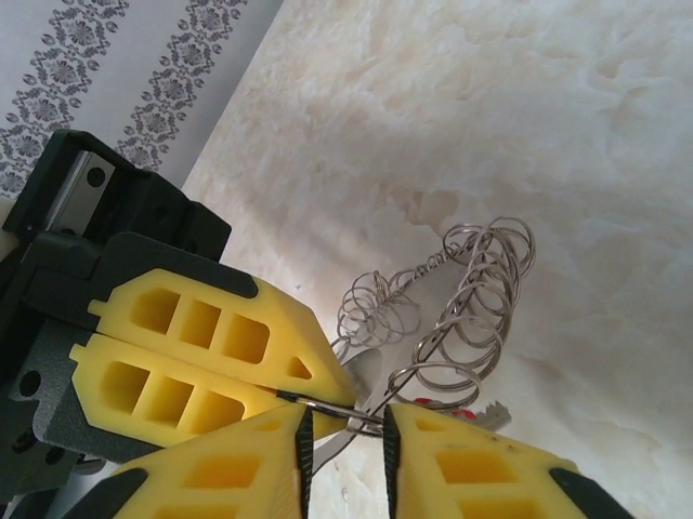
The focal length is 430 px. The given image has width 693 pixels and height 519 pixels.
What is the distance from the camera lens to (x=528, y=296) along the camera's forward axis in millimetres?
191

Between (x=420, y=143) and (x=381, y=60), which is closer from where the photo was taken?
(x=420, y=143)

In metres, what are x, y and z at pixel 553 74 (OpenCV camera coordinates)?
(0.110, -0.101, 0.224)

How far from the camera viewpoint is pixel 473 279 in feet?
0.663

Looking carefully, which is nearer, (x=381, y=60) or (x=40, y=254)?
(x=40, y=254)

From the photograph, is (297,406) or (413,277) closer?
(297,406)

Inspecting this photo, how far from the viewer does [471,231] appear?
227 millimetres

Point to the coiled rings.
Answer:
(466,314)

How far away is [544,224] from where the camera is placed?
19.8cm

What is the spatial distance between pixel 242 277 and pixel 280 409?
0.118 ft

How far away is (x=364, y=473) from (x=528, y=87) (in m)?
0.228

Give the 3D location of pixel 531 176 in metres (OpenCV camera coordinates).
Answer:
(0.092, -0.044, 0.212)

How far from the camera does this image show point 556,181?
0.201 meters

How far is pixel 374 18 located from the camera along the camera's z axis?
39.6 cm

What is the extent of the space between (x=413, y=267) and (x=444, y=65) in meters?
0.150

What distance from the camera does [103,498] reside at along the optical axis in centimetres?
5.7

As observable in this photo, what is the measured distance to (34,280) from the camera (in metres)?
0.105

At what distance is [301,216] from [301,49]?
259mm
